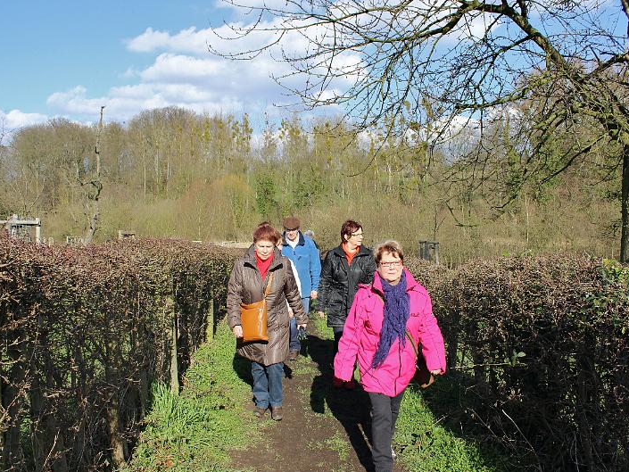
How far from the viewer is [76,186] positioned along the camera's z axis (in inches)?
960

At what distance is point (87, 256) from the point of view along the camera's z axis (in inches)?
158

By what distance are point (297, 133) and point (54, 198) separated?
15.2m

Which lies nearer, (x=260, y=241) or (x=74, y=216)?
(x=260, y=241)

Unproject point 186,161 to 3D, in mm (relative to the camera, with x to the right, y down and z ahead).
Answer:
(-8762, -5054, 38768)

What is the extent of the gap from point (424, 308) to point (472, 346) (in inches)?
42.5

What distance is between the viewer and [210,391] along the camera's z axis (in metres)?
6.34

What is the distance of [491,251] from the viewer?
16656 millimetres

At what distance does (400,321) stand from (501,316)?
2.76ft

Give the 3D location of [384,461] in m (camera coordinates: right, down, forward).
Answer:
(0.52, 1.67, 4.17)

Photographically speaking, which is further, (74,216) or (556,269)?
(74,216)

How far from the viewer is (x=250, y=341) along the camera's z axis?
5679mm

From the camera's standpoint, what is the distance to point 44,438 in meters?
3.00

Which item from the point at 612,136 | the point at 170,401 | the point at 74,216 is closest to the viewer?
the point at 170,401

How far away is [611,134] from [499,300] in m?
3.57

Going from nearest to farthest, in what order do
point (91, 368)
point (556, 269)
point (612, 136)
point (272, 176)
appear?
1. point (91, 368)
2. point (556, 269)
3. point (612, 136)
4. point (272, 176)

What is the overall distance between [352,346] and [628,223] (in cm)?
482

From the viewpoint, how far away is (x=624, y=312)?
3082 mm

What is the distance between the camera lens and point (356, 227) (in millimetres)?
6820

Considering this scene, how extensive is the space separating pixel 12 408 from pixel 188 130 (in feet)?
147

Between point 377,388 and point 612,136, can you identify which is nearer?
point 377,388

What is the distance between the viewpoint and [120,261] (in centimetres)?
443

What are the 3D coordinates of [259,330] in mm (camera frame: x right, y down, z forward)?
(-547, 936, 5607)
